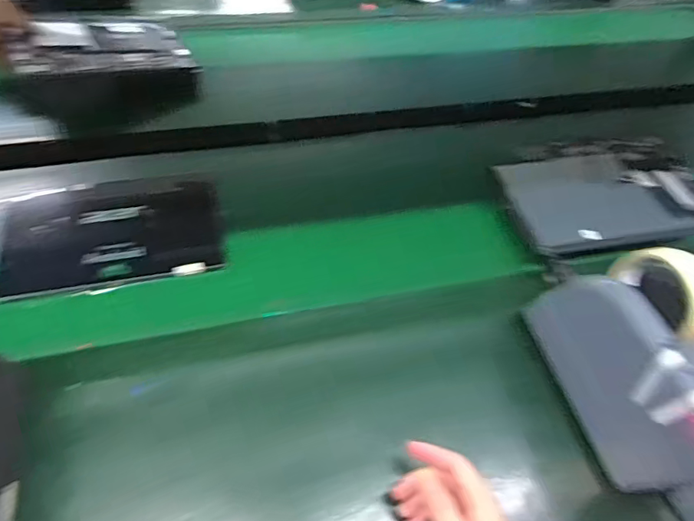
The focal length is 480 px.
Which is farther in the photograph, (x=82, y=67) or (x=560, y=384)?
(x=82, y=67)

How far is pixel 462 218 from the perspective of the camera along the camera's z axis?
61.8 centimetres

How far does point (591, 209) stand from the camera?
0.732 meters

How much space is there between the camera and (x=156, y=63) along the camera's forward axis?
2.410 ft

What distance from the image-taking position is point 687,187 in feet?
2.327

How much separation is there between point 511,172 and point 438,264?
0.658 ft

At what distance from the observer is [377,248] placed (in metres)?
0.645

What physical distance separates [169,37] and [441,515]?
2.638ft

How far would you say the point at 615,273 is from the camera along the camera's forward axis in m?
0.494

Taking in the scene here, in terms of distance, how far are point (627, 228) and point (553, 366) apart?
12.16 inches

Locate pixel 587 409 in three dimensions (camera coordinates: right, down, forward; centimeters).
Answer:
(23.1, 14.4, 48.4)

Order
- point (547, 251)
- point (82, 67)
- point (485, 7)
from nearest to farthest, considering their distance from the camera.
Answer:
point (547, 251), point (82, 67), point (485, 7)

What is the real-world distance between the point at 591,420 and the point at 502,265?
202 millimetres

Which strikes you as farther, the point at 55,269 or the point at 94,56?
the point at 94,56

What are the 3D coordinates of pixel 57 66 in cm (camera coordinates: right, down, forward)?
(-41.5, -27.7, 66.7)

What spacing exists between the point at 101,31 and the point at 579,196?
2.570 ft

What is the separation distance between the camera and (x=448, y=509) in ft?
1.261

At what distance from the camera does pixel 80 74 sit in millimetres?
682

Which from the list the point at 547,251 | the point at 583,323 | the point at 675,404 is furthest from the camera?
the point at 547,251

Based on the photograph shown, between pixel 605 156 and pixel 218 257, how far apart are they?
553mm

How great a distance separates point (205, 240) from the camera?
577 mm

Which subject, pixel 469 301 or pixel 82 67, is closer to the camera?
pixel 469 301

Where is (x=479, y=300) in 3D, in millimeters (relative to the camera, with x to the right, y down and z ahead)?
(155, 47, 583)
